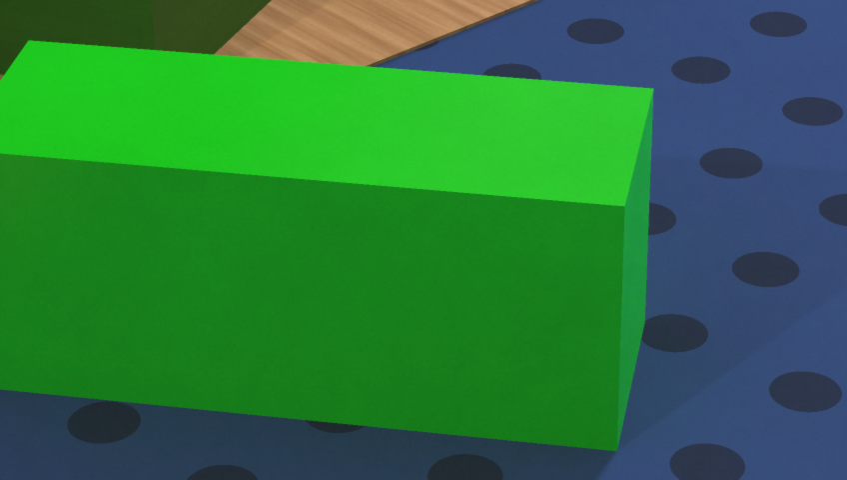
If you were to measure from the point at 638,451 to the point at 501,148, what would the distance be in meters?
0.069

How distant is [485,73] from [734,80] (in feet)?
0.211

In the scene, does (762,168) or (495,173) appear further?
(762,168)

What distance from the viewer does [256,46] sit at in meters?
0.695

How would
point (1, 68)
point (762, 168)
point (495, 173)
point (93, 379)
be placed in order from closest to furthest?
point (495, 173)
point (93, 379)
point (762, 168)
point (1, 68)

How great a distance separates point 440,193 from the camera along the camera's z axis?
515mm

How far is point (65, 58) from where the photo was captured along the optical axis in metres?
0.565

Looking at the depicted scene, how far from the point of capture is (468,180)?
518 mm

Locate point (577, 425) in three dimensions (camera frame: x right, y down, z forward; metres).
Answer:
(0.032, 0.038, 0.537)

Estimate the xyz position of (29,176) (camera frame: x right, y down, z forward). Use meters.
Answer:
(-0.080, -0.013, 0.531)

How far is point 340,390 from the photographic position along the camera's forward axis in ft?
1.784

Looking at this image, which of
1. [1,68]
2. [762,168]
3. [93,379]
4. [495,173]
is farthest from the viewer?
[1,68]

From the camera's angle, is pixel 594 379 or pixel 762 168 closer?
pixel 594 379

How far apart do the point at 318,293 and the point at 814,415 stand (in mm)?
107

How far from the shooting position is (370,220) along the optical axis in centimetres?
52.1

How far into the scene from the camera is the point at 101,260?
53.8 centimetres

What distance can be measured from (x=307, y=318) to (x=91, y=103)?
65 millimetres

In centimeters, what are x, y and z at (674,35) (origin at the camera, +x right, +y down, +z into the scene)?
(6.7, -5.4, 70.0)

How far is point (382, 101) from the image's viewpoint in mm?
547

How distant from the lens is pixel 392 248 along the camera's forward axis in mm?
524

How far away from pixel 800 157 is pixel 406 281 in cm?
15.3

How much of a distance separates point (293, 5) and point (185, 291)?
0.193 m

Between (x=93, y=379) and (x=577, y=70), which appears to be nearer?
(x=93, y=379)
